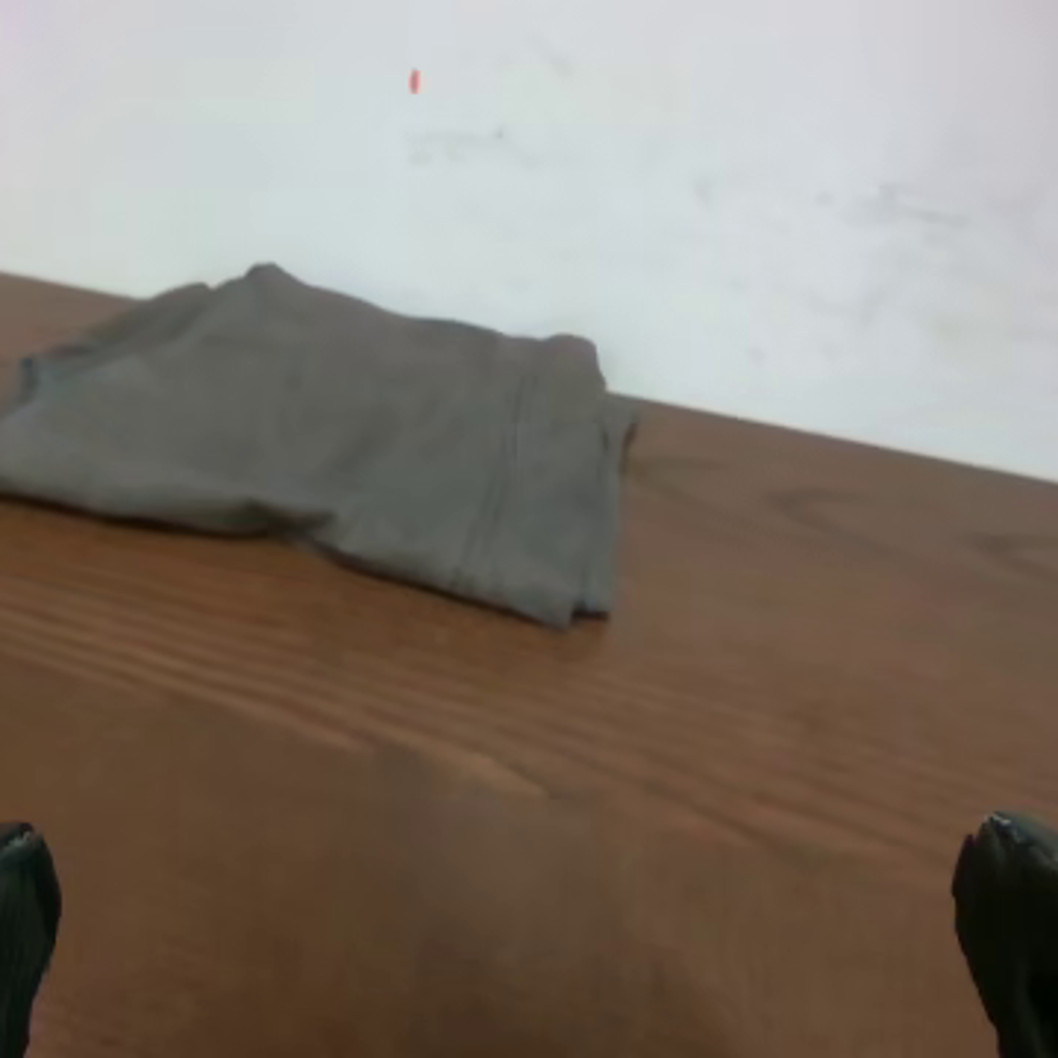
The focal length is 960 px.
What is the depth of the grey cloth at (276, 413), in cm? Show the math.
Physical size ≈ 31.9 cm
Endpoints: (32, 356), (619, 494)
Size in the image = √((619 - 32)² + (494 - 356)²) = 603 px
Depth = focal length × physical size / size in the image = 960 × 31.9 / 603 = 50.8 cm
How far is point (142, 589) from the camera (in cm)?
38.9
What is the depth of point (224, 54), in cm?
54.2
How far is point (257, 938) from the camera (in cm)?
26.6
